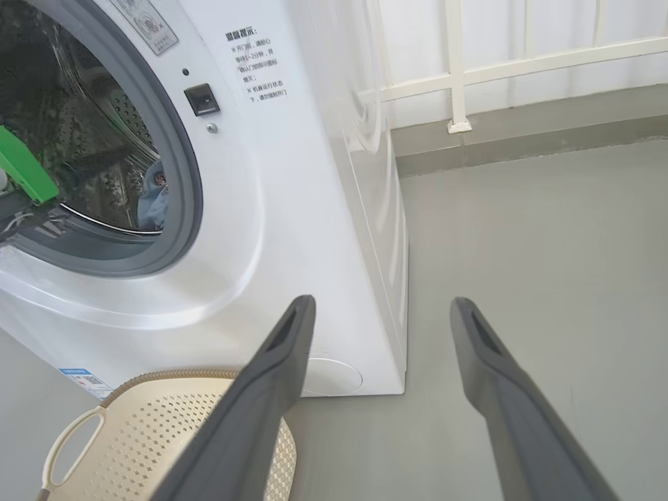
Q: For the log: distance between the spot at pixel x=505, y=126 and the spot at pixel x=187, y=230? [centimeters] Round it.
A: 96 centimeters
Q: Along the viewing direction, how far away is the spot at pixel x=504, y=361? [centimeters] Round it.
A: 7 centimeters
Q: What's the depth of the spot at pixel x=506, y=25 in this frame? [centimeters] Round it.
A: 85 centimeters
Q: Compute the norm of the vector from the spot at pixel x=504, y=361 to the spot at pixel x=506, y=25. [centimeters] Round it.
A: 109 centimeters
